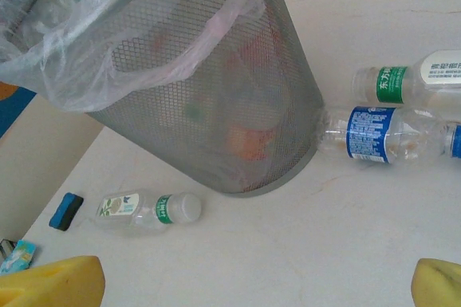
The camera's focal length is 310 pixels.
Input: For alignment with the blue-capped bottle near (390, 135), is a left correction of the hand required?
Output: Nope
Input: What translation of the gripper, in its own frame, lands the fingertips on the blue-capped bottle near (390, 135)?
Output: Right: 5.0 inches, then down: 1.6 inches, then forward: 8.3 inches
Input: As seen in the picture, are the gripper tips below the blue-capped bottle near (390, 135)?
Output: Yep
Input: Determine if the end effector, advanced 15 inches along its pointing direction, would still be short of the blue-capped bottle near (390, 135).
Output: Nope
